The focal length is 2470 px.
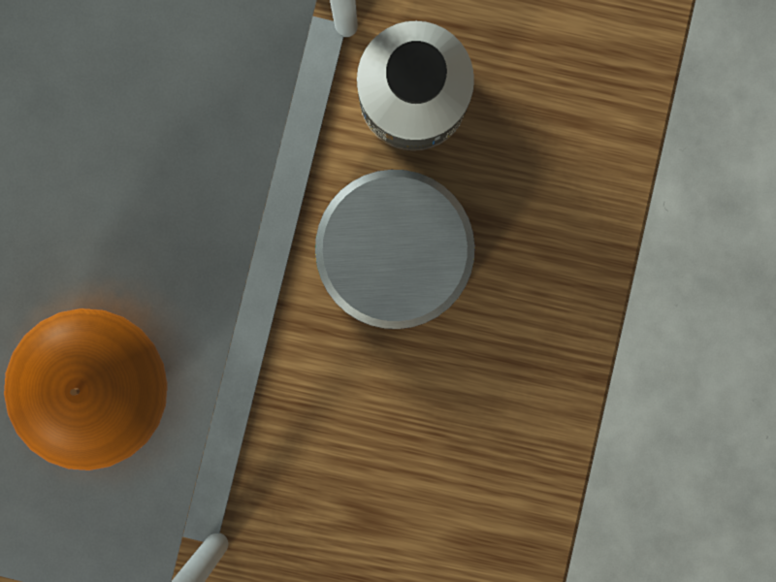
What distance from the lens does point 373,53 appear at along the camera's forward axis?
1.241m

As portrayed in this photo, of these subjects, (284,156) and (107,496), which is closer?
(107,496)

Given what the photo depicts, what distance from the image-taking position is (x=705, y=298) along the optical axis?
217.1 centimetres

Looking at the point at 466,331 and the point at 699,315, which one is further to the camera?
the point at 699,315

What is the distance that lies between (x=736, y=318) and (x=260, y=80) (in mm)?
1210

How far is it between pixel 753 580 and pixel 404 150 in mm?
940

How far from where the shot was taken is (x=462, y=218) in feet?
4.302

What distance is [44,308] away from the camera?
1020mm

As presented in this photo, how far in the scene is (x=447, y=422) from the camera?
4.410 feet

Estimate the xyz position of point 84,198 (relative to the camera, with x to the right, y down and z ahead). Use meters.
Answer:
(-0.125, -0.038, 1.020)

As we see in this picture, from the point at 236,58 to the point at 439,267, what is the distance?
0.314 metres

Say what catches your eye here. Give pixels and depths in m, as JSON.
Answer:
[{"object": "can", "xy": [395, 248], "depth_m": 1.310}]

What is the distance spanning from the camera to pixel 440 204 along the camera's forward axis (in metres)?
1.310

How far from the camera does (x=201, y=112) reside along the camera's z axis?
1.021m

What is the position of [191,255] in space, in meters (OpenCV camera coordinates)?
(-0.081, -0.015, 1.020)

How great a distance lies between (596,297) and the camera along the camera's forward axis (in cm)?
134.5

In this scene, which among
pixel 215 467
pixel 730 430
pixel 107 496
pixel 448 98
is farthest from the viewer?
pixel 730 430

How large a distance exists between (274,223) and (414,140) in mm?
114
